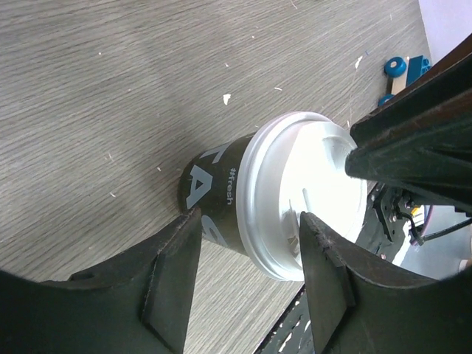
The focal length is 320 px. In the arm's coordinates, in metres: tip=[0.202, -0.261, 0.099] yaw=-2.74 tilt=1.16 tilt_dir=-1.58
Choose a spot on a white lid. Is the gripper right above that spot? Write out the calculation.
White lid: at (294, 181)
Going straight down, the gripper lands at: (249, 217)
Offset right in the image ≈ 0.008 m
Offset up in the image ≈ 0.016 m
Image right, in the arm's axes = (cos(yaw), sin(yaw)) = (cos(-2.74), sin(-2.74)) = (-0.920, -0.391)
Image up, in the arm's axes = (-sin(yaw), cos(yaw)) = (0.391, -0.920)
Move = offset right × image right + offset up × image up = 0.008 × (-0.920, -0.391) + 0.016 × (0.391, -0.920) = (-0.001, -0.018) m
Goal = tip + move = (0.202, -0.261) + (-0.001, -0.018) = (0.201, -0.279) m
Distance to move = √((-0.001)² + (-0.018)²) = 0.018 m
Lined up (within 0.02 m)? 0.018 < 0.02, so yes
